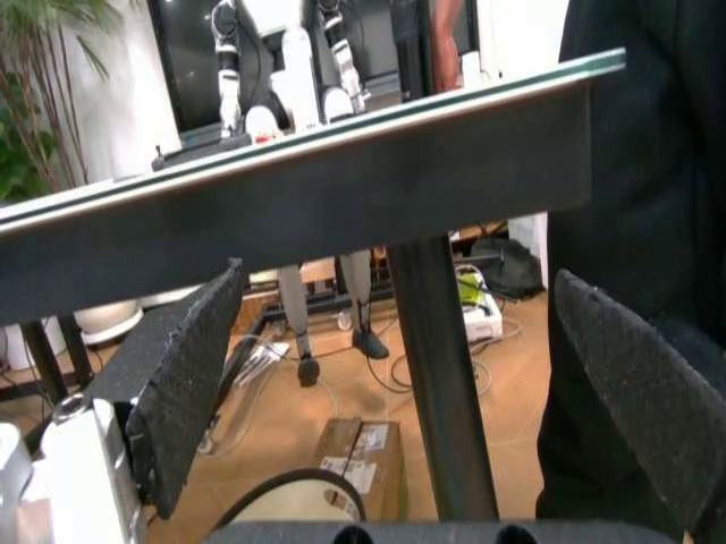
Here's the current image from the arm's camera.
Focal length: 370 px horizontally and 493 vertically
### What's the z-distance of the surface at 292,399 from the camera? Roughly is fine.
Close to 63 in.

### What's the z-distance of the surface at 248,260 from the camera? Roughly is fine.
Close to 8 in.

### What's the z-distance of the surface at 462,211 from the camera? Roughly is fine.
Close to 7 in.

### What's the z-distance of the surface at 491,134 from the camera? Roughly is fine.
Close to 7 in.

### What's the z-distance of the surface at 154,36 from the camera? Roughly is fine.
Close to 97 in.

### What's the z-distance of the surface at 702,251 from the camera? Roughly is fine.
Close to 14 in.

